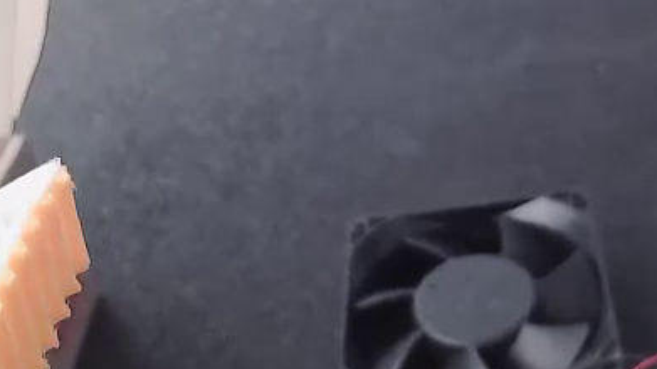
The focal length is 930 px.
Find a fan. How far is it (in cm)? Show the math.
Position in the image: (478, 304)
Endpoints: (346, 321), (607, 284)
Apparent size = √((607 - 346)² + (321 - 284)²) = 264 px
Real size ≈ 9.1 cm
Depth = focal length × real size / apparent size = 930 × 9.1 / 264 = 32.1 cm
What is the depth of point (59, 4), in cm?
65.7
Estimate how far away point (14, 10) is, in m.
0.355
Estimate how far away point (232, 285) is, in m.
0.373
